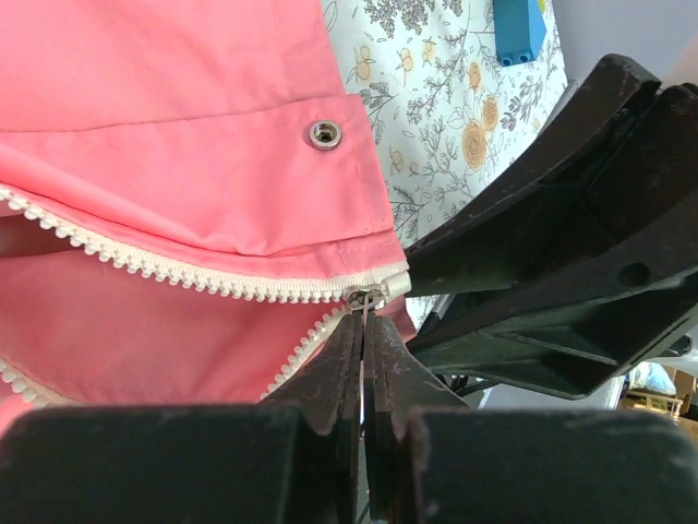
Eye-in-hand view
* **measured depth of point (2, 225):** 6 inches
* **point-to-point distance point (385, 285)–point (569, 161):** 3 inches
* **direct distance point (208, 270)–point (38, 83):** 3 inches
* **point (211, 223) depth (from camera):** 6 inches
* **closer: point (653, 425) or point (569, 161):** point (653, 425)
